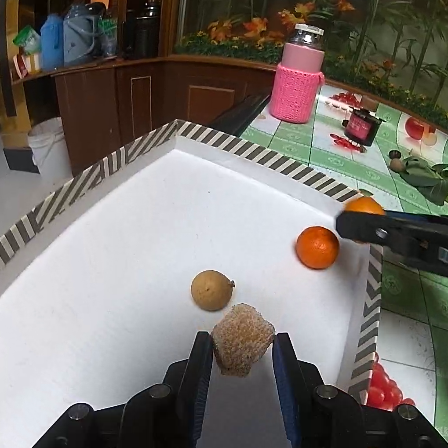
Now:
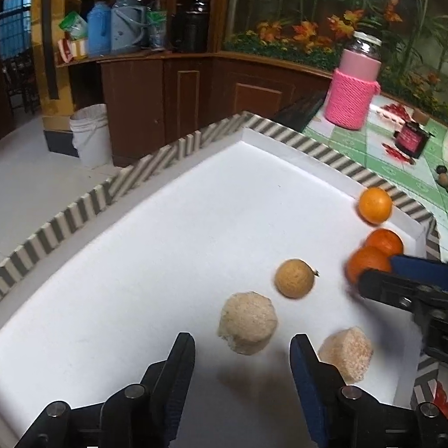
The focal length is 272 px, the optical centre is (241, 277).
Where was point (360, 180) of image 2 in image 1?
[296, 176]
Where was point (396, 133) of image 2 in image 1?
[346, 122]
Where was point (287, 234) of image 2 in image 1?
[215, 242]
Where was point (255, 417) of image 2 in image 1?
hidden
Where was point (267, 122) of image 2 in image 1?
[198, 128]
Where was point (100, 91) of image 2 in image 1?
[56, 105]
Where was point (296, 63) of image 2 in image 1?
[248, 60]
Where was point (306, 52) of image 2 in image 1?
[257, 48]
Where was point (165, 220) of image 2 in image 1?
[94, 242]
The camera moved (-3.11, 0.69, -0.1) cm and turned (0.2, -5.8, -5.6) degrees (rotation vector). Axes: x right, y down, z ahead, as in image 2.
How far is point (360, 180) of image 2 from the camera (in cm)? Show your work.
In image 1: (296, 176)
Lens distortion: too large to triangulate
Depth by eye ≈ 23.7 cm
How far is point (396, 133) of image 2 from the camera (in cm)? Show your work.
In image 1: (346, 122)
Lens distortion: too large to triangulate
Depth by eye ≈ 40.7 cm
